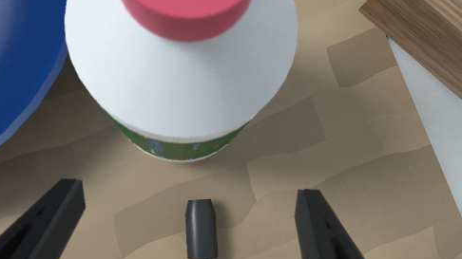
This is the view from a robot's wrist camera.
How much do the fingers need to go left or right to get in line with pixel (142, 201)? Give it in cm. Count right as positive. -3.0
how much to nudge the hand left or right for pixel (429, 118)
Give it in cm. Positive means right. 10.9
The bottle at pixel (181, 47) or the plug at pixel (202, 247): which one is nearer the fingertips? bottle
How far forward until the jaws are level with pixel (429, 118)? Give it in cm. 11.0
